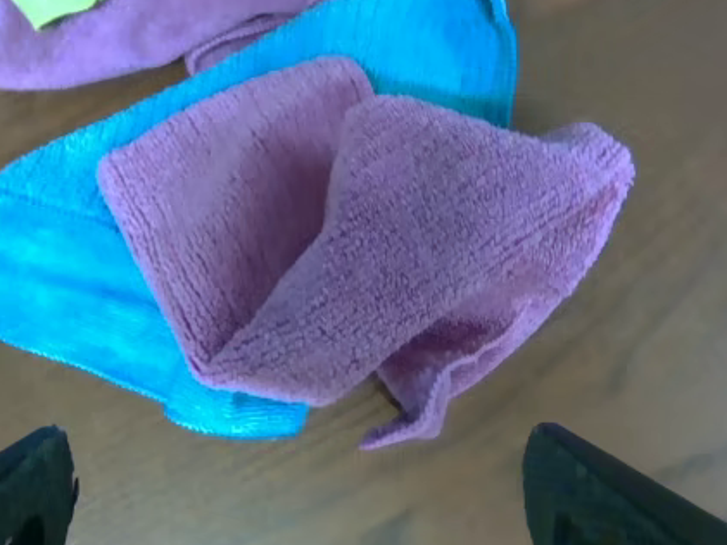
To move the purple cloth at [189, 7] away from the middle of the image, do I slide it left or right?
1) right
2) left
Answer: 2
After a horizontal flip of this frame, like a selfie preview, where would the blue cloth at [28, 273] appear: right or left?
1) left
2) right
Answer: 2
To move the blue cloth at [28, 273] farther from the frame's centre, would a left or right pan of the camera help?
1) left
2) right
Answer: 2
